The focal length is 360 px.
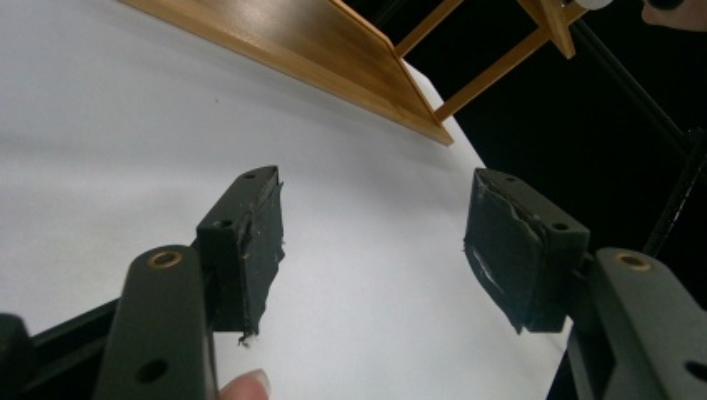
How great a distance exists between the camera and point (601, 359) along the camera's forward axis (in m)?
0.066

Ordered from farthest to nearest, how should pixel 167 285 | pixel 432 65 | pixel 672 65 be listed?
pixel 432 65, pixel 672 65, pixel 167 285

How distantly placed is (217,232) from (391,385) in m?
0.140

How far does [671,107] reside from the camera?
1.037 meters

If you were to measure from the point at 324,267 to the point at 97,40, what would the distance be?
5.82 inches

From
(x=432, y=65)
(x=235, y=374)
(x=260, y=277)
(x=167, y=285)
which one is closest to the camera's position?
(x=167, y=285)

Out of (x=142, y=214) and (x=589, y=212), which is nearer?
(x=142, y=214)

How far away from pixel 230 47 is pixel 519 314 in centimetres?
23.0

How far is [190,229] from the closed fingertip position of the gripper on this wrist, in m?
0.079

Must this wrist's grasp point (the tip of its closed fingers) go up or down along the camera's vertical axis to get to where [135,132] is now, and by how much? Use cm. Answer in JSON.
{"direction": "up", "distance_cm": 2.3}

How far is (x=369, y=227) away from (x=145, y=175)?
14.0 centimetres

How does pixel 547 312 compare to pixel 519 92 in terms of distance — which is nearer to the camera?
pixel 547 312

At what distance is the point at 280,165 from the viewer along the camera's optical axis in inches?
8.21

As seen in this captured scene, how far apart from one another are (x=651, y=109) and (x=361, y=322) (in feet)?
4.190

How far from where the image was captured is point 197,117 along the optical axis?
180 mm

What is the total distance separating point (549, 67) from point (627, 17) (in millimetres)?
244

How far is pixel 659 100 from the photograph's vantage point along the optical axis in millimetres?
1051

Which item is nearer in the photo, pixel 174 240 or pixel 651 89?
pixel 174 240

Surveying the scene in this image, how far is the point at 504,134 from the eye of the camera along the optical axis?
1272mm

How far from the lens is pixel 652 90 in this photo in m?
1.062

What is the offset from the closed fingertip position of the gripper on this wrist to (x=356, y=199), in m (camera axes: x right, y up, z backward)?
(-0.003, -0.004, -0.142)

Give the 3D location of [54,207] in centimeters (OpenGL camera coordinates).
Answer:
(-9.3, -0.2, -11.1)

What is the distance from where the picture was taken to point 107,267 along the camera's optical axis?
4.45 inches

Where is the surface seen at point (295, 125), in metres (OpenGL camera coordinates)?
(-0.039, 0.051, -0.246)

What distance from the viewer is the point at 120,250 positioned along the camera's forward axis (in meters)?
0.119

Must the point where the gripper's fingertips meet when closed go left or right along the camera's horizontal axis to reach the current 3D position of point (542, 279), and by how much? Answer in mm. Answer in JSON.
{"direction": "right", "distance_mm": 37}

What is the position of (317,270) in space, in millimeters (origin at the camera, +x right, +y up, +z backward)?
(-18, -36, -183)
